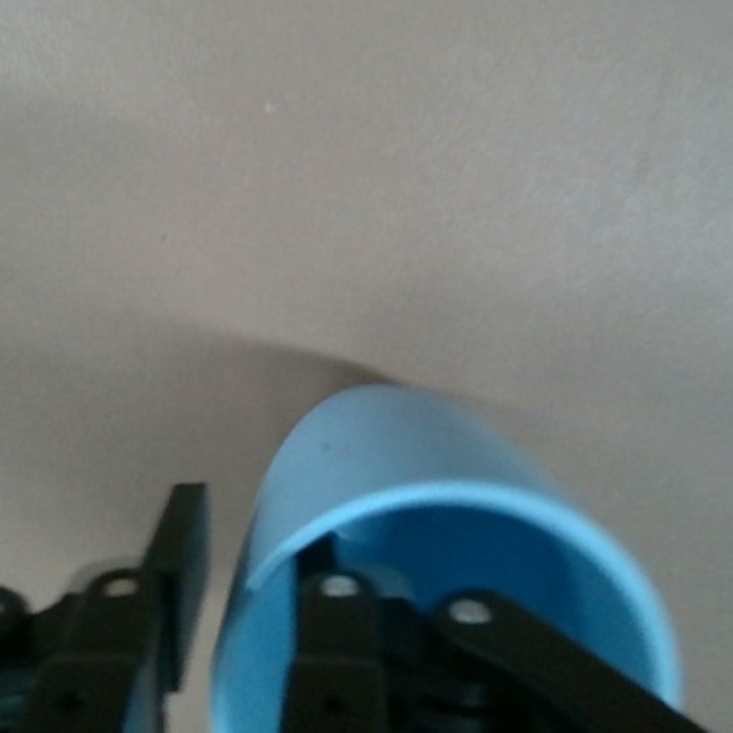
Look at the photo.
Prompt: Shift the hand to face the blue cup at (418, 491): how much over and up or down? I need it in cm.
Response: right 3.1, up 2.8

Prompt: From where this photo was taken, how far away is the blue cup at (418, 491)? I need it in cm.
Response: 12.9

